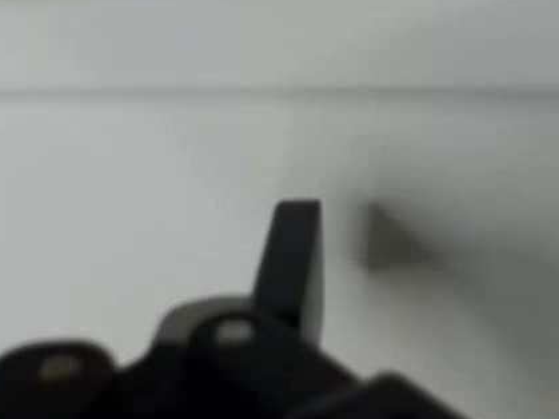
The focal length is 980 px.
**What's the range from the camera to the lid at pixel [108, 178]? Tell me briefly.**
The z-distance from the camera to the lid at pixel [108, 178] is 200 mm.

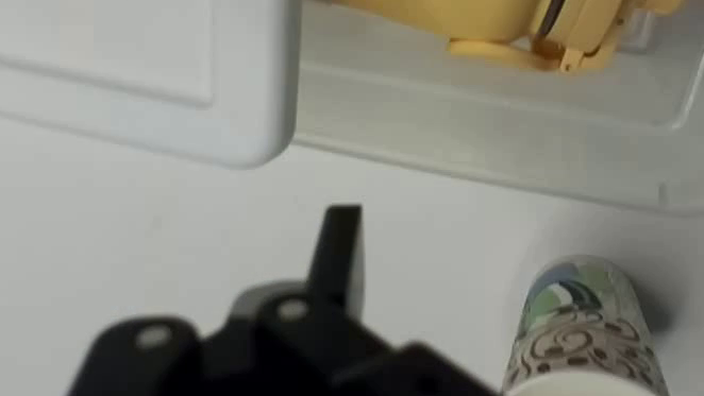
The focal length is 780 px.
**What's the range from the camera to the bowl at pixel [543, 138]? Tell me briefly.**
The z-distance from the camera to the bowl at pixel [543, 138] is 380 mm.

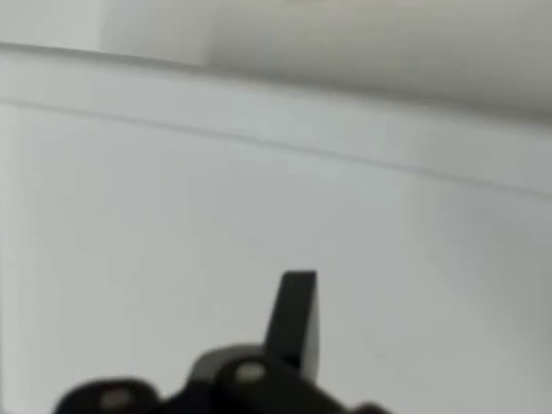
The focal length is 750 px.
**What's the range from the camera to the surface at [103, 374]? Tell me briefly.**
The z-distance from the camera to the surface at [103, 374] is 351 mm.

